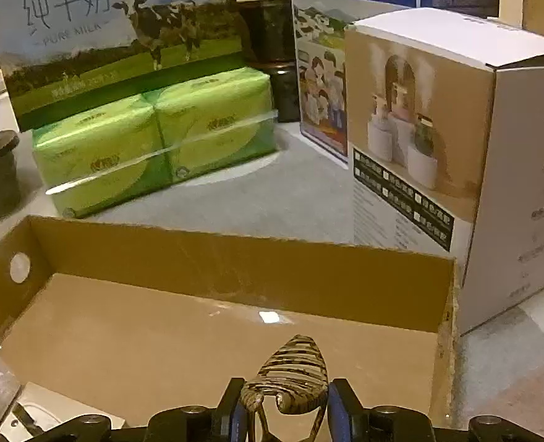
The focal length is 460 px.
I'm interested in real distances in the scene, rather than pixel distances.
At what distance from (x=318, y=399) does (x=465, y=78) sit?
169 mm

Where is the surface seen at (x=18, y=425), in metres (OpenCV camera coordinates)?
(-0.166, 0.125, 0.244)

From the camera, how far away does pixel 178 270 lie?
33.2 centimetres

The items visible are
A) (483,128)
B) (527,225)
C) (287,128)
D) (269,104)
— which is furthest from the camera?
(287,128)

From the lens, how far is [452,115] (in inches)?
8.84

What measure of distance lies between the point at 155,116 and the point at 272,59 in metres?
0.188

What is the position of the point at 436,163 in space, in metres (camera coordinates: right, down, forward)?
(0.092, -0.034, 0.248)

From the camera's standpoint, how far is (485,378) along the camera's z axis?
0.257 meters

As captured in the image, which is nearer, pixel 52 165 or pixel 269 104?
pixel 52 165

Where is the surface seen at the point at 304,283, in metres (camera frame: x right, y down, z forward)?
(0.021, 0.041, 0.301)

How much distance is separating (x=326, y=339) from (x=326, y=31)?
31.4cm

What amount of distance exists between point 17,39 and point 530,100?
1.531ft

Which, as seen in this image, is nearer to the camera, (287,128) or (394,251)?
(394,251)

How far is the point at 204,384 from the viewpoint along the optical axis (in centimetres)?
27.6

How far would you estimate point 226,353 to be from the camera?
29.6 cm

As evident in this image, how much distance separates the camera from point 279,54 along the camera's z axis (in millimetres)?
565

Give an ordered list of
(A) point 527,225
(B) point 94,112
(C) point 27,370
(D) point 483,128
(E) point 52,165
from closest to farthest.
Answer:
(D) point 483,128 → (A) point 527,225 → (C) point 27,370 → (E) point 52,165 → (B) point 94,112

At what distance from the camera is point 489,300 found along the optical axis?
281mm

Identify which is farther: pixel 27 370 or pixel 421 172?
pixel 27 370

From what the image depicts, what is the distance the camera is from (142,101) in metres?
0.476

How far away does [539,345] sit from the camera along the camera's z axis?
270mm

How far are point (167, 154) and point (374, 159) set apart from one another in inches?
9.92

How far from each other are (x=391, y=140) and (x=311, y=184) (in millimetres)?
196
